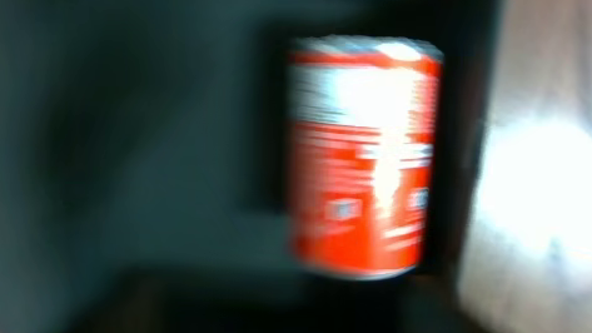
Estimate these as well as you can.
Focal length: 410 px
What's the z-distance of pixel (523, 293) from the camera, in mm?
263
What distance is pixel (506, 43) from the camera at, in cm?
23.3
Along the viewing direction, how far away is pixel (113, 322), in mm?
69
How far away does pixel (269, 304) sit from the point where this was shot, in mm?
267
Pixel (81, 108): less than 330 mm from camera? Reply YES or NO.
YES
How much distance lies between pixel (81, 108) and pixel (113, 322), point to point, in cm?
21.2
